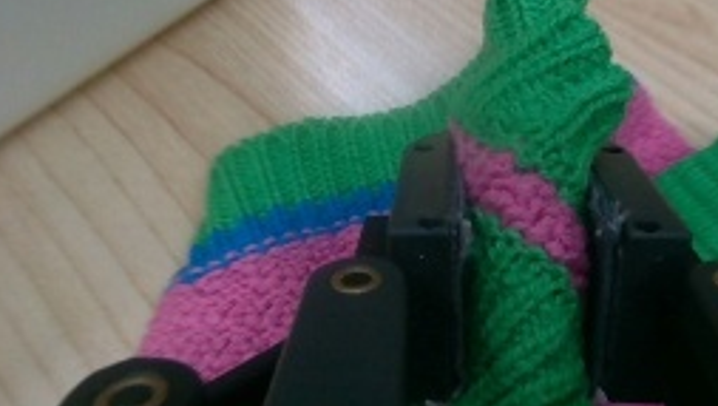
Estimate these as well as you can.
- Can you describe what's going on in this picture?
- A black two-fingered gripper is closed around a bunched-up piece of knitted fabric in green and pink, with a blue stripe also visible. More of the knitted fabric lies around it on a pale wood-grain surface. A plain light-coloured area fills the upper left corner.
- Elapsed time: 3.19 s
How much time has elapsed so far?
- 3.19 seconds
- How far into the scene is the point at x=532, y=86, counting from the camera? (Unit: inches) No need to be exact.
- 4 in
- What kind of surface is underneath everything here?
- It is a pale surface with a wood-grain look.
